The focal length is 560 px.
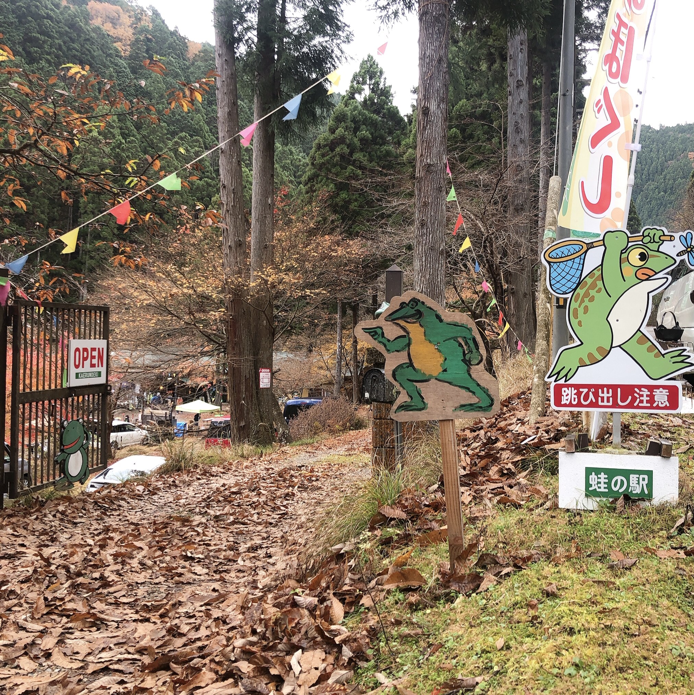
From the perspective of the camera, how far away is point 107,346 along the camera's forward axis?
7.09 meters

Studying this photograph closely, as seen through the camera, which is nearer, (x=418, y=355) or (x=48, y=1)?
(x=418, y=355)

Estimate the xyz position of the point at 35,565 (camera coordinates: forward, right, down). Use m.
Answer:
(4.23, -2.36, 1.65)

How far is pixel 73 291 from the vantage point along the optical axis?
25.8 meters

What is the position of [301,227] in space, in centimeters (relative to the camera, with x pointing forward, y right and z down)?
(2025, -163, -434)

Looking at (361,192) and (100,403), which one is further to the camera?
(361,192)

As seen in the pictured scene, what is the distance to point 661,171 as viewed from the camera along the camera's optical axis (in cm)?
4191

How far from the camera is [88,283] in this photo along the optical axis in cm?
2234

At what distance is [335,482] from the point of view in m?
7.50

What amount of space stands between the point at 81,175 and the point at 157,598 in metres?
4.16

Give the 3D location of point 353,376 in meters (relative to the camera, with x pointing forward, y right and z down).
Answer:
(26.02, 0.28, 1.35)

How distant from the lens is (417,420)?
3.20m

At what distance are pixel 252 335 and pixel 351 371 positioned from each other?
14.8 metres

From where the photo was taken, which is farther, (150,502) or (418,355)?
(150,502)

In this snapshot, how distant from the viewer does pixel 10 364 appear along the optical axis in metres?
10.3

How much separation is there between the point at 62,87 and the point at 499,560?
20.7m

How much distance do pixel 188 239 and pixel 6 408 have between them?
47.2 feet

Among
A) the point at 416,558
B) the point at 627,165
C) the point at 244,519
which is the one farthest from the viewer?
the point at 244,519

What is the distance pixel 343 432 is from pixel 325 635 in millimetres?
15324

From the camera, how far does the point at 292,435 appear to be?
1664cm

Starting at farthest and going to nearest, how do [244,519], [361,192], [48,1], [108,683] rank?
[48,1], [361,192], [244,519], [108,683]

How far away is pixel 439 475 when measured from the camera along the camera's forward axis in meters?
4.77

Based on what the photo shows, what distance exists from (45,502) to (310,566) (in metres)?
3.76
